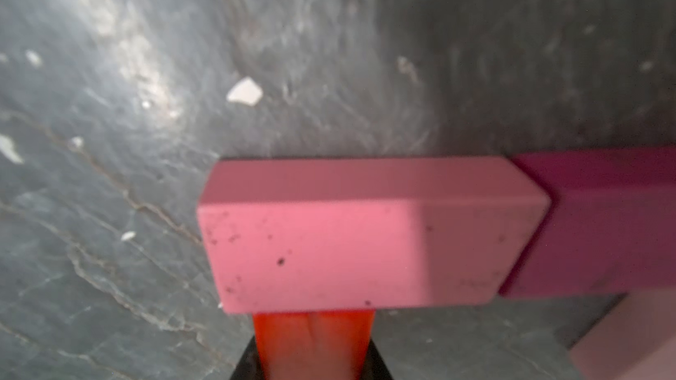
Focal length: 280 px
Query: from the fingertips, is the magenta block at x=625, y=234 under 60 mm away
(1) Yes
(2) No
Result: 2
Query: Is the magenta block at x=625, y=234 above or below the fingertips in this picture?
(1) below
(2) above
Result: 2
